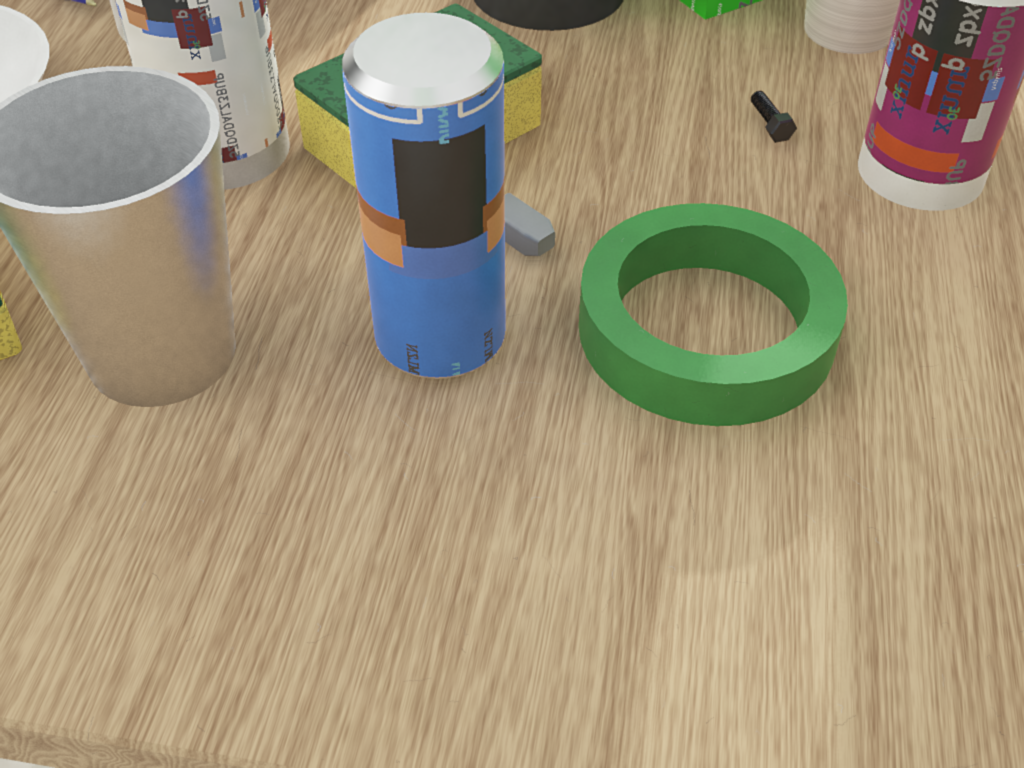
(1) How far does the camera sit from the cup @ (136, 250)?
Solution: 0.393 m
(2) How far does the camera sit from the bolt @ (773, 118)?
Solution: 0.571 m
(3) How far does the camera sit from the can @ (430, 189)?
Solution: 0.397 m
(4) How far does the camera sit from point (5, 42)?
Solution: 0.607 m
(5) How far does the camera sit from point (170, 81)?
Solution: 0.426 m
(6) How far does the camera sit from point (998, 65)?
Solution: 0.486 m
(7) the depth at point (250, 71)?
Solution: 0.519 m
